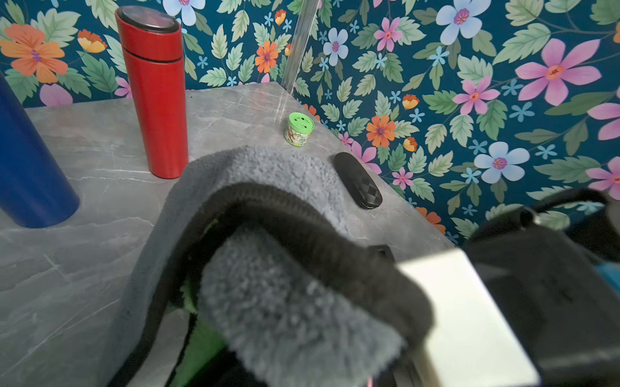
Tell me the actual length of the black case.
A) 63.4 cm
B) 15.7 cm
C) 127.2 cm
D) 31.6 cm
B

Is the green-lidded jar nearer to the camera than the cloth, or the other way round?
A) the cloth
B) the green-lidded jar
A

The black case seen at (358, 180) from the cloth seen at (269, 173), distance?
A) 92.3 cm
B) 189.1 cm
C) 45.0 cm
C

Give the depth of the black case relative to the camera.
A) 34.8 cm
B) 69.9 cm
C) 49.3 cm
C

